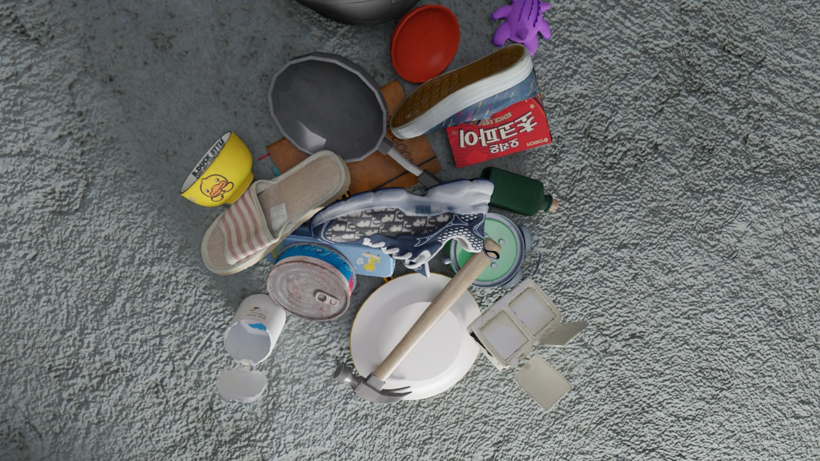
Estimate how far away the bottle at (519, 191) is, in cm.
96.5
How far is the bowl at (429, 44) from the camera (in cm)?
90.4
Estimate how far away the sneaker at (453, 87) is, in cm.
88.6
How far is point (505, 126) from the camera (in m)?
0.91
